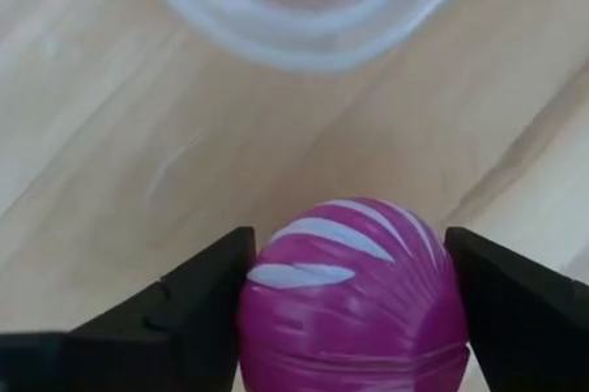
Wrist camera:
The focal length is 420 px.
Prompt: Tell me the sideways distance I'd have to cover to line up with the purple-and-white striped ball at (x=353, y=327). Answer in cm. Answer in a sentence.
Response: Laterally, the purple-and-white striped ball at (x=353, y=327) lies away from the gripper tips by 0.3 cm to the left.

